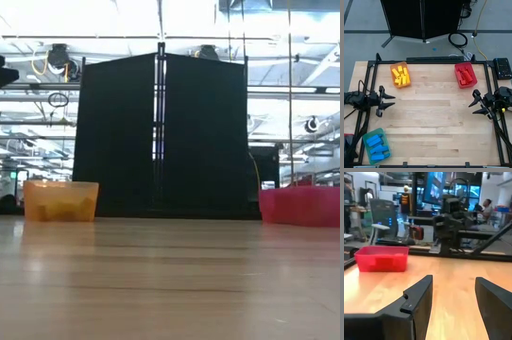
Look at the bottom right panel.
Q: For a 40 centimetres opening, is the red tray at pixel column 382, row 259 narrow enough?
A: yes
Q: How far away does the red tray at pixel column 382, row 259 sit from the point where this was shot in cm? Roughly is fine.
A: 58 centimetres
